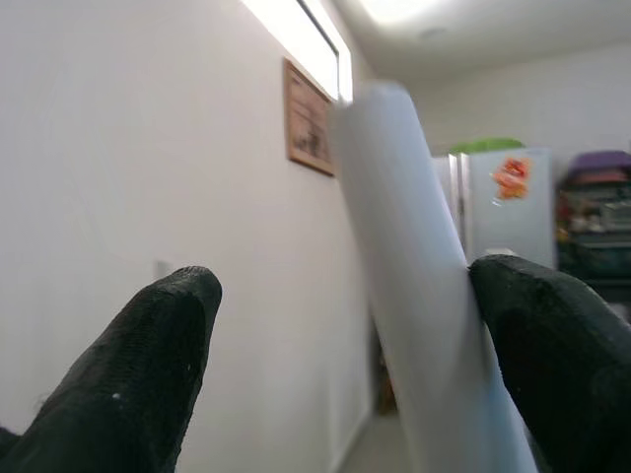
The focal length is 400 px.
- quick q: the point at <180, 313> farther from cam than the point at <344, 139>? True or false?
- False.
- From the camera, how far is the leg located at <414, 295>?
- 90 mm.
- What is the depth value of the point at <413, 294>?
- 90 mm.
- distance camera the point at <400, 395>
- 92 mm.
- What's the depth to the point at <446, 368>?
- 87 mm.
